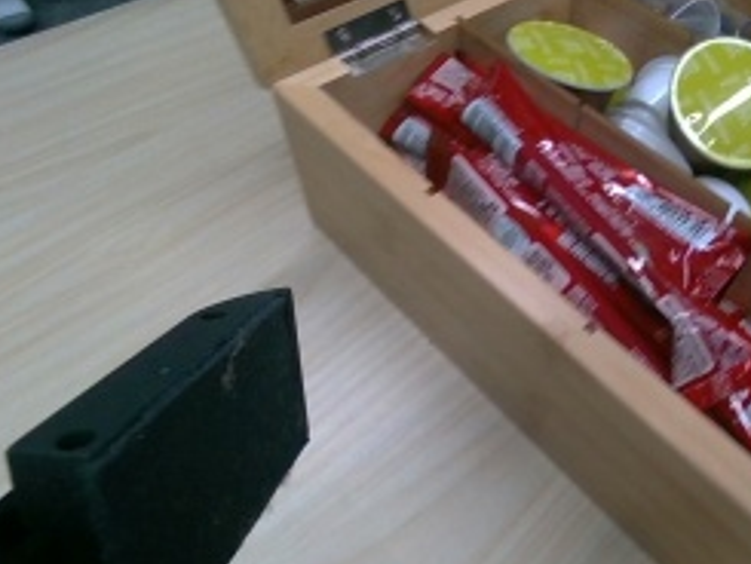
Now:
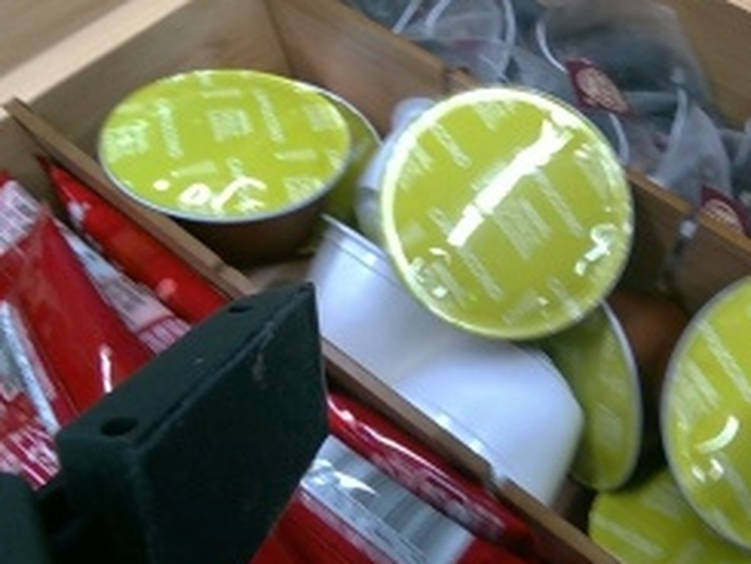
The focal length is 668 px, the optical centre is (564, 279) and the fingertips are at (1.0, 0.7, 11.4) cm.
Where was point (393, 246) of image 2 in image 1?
[675, 107]
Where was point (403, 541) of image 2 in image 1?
[685, 229]
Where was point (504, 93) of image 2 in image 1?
[740, 41]
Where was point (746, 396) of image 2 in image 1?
out of view
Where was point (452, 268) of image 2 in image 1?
[705, 124]
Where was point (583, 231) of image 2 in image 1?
out of view
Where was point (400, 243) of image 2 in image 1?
[678, 106]
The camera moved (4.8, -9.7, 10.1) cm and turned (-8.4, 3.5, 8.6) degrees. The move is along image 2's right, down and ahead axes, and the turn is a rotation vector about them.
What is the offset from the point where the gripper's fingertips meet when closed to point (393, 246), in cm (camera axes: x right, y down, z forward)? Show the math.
Match in image 1: (675, 107)
Lens distortion: small
With the camera's turn undone = (675, 107) rotated by (8.4, -3.5, -8.6) degrees = (603, -13)
Shift in y = -13 - 246 = -259 px
Pixels from centre = -13 - 279 = -292 px
Depth = (focal length * move down - pixels from centre * move ahead) / shift = (668 * (-9.7) - (-292) * 10.1) / (-259) = (-6479.6 - (-2949.2)) / (-259) = -3530.4 / (-259) = 13.6 cm
Right of the camera = (x - centre x) * depth / focal length = (393 - 564) * 13.6 / 668 = -3.5 cm
Down from the camera = (y - centre y) * depth / focal length = (246 - 279) * 13.6 / 668 = -0.7 cm
Offset = (right, down, depth) - fingertips = (-3.5, -0.7, 13.6) - (1.0, 0.7, 11.4) = (-4.5, -1.4, 2.2) cm
Between the fingers? no
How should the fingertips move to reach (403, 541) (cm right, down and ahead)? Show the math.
Match in image 1: (685, 229)
Lens distortion: small
With the camera's turn undone = (685, 229) rotated by (8.4, -3.5, -8.6) degrees = (629, 115)
Shift in y = 115 - 541 = -426 px
Pixels from centre = 115 - 279 = -164 px
Depth = (focal length * move down - pixels from centre * move ahead) / shift = (668 * (-9.7) - (-164) * 10.1) / (-426) = (-6479.6 - (-1656.4)) / (-426) = -4823.2 / (-426) = 11.3 cm
Right of the camera = (x - centre x) * depth / focal length = (403 - 564) * 11.3 / 668 = -2.7 cm
Down from the camera = (y - centre y) * depth / focal length = (541 - 279) * 11.3 / 668 = 4.4 cm
Offset = (right, down, depth) - fingertips = (-2.7, 4.4, 11.3) - (1.0, 0.7, 11.4) = (-3.7, 3.7, -0.1) cm
Between the fingers? no
